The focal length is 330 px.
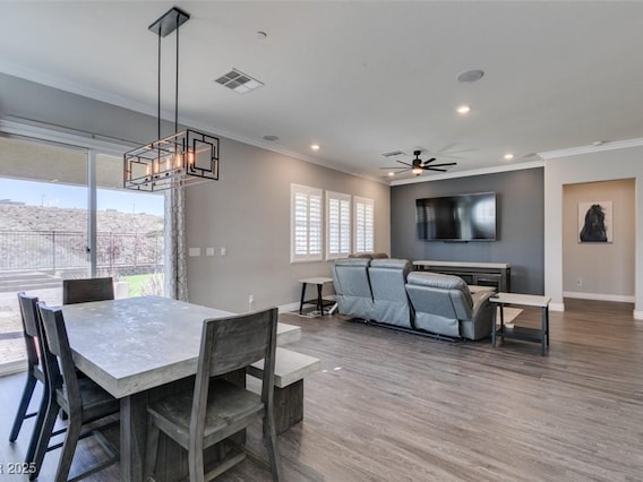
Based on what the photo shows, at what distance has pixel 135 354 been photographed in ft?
5.69

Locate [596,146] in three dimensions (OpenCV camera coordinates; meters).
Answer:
(4.98, -1.71, 5.71)

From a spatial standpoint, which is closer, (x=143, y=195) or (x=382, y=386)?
(x=382, y=386)

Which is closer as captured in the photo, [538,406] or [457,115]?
[538,406]

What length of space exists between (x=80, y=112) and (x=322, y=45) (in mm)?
2963

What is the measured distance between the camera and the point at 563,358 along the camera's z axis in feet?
12.2

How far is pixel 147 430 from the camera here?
5.81ft

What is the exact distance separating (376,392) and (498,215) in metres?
6.17

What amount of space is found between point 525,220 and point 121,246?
7743 millimetres

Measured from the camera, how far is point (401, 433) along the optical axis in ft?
7.62

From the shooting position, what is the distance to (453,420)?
8.14 ft

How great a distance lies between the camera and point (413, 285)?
4.36 metres

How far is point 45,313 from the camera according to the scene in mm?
1812

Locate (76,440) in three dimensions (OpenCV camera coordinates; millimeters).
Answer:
(-1279, 1046, 1771)

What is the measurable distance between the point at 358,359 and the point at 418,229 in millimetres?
5580

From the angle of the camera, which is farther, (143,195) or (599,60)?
(143,195)

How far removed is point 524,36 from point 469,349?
3417 mm

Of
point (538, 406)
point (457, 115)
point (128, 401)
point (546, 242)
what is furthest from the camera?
point (546, 242)

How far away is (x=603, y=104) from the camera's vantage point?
3.98 m

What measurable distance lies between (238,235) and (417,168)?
3.44 meters

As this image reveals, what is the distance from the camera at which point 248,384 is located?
3.11 meters

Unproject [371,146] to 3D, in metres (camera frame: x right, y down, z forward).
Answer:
(0.94, -1.75, 6.03)

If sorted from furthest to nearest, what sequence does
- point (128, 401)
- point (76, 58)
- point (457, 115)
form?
point (457, 115) > point (76, 58) > point (128, 401)
